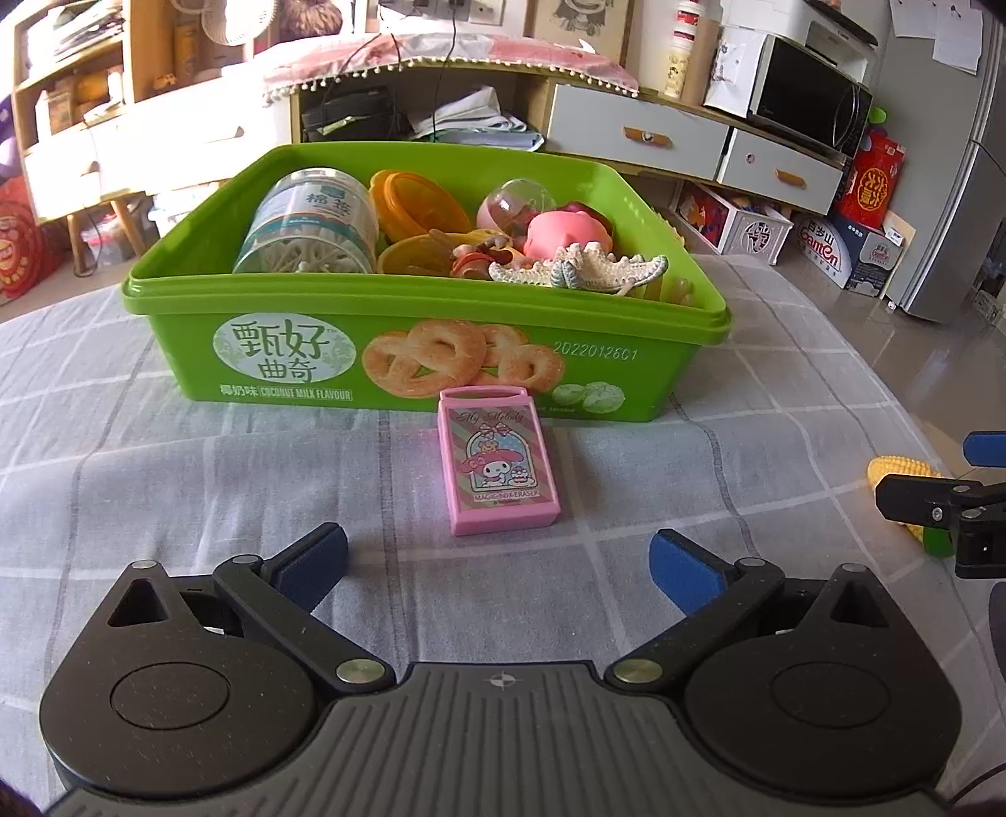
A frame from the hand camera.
How far does the camera sit from the cotton swab jar? Measure in cm.

17.1cm

The small pink box at pixel column 497, row 475 — how wide is it in reality? Measure in cm.

3.9cm

Depth of the green box at pixel column 239, row 339 from the viewer? Measure in cm.

16.2cm

